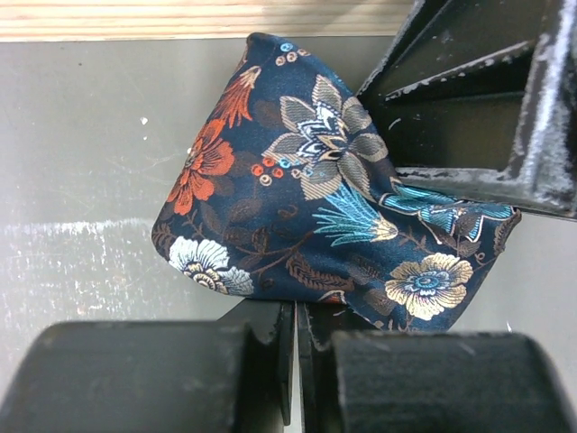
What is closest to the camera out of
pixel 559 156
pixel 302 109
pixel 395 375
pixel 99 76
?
pixel 395 375

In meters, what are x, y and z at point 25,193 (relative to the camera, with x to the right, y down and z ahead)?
(-0.108, -0.010, 0.141)

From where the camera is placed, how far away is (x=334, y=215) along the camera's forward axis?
0.308 ft

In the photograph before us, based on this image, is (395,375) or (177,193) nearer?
(395,375)

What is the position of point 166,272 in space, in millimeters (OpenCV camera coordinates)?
(-54, 24, 148)

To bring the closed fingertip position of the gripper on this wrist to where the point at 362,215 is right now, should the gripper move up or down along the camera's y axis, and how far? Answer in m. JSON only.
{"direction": "up", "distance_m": 0.020}

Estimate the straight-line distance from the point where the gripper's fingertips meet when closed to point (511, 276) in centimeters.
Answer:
10.4

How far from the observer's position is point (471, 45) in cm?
8.1

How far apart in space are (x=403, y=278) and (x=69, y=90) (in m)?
0.145

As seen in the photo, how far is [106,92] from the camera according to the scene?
142mm

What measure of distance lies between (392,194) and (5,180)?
150 millimetres

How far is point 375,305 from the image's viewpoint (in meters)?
0.099

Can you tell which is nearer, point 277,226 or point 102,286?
point 277,226

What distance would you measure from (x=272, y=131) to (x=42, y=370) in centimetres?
7.4

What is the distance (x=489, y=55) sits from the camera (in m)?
0.076

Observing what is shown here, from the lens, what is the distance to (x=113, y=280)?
5.76 inches

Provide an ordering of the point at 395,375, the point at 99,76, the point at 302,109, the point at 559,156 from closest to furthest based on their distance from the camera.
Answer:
the point at 395,375
the point at 559,156
the point at 302,109
the point at 99,76

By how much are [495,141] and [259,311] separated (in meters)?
0.065

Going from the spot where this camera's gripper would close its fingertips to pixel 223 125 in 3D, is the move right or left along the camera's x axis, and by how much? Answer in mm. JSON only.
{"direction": "left", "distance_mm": 21}

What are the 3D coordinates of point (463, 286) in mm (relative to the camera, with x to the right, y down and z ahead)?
(50, 20, 102)

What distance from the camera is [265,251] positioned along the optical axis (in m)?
0.095

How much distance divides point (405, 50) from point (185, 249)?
0.083 m

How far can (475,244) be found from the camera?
100 mm

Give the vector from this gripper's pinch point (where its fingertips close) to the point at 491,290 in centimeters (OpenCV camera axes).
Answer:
(9.2, 1.5, 1.5)

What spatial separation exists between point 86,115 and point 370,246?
0.409 feet

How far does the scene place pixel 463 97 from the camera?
0.081 metres

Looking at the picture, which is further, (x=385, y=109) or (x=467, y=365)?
(x=385, y=109)
